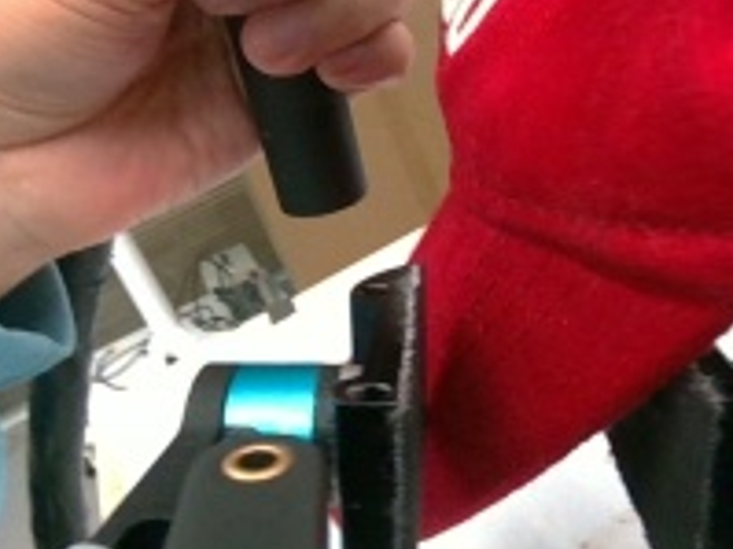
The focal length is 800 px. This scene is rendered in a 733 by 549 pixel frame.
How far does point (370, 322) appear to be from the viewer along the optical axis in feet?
0.286

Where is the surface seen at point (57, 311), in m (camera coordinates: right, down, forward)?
(-0.083, 0.010, 0.223)

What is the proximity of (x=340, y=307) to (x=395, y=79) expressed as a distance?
0.322 m

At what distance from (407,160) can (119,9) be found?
1.790m

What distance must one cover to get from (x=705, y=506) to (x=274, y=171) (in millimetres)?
154

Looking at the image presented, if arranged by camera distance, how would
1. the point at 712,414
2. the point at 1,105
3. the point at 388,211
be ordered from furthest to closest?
1. the point at 388,211
2. the point at 1,105
3. the point at 712,414

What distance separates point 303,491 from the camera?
0.212 ft

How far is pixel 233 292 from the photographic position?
225.3cm

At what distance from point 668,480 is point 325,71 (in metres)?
0.138

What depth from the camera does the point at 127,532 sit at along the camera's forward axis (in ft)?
0.236

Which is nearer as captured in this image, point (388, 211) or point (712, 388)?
point (712, 388)

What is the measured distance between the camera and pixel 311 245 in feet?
6.503

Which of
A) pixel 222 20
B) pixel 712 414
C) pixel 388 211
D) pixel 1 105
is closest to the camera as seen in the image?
pixel 712 414

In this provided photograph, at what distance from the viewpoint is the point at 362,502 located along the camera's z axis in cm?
7.6

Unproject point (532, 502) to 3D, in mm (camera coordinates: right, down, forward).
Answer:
(58, 80, 273)

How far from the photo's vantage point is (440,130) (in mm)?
1927

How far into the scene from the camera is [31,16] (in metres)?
0.168

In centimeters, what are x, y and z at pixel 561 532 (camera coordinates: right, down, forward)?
(6.4, 8.4, 25.5)

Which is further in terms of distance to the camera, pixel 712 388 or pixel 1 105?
pixel 1 105

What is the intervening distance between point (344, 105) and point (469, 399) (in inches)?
4.11

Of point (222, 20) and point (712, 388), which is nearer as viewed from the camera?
point (712, 388)

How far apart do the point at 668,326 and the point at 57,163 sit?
6.19 inches

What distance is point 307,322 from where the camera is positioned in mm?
519
